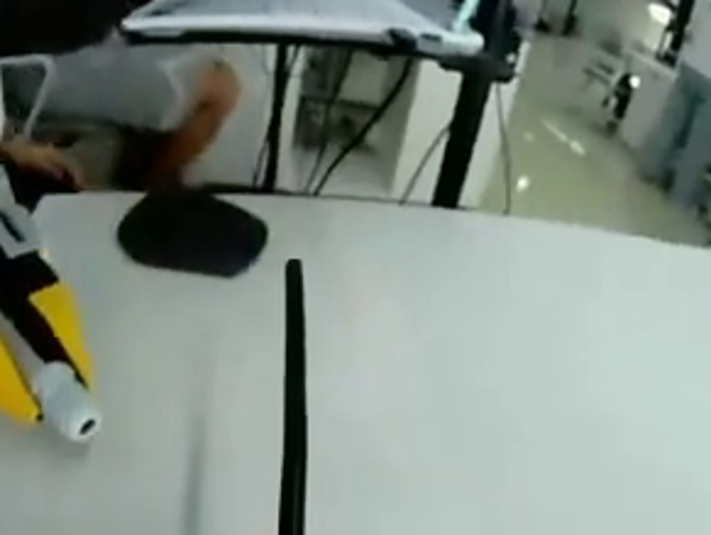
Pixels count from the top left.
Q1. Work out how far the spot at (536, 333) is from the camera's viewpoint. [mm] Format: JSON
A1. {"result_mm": 336}

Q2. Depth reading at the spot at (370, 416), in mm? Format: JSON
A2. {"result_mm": 253}

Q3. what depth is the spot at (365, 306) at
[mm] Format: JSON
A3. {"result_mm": 322}

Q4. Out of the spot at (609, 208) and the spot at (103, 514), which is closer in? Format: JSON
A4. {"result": "spot at (103, 514)"}

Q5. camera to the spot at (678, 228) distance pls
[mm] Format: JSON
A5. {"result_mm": 2650}

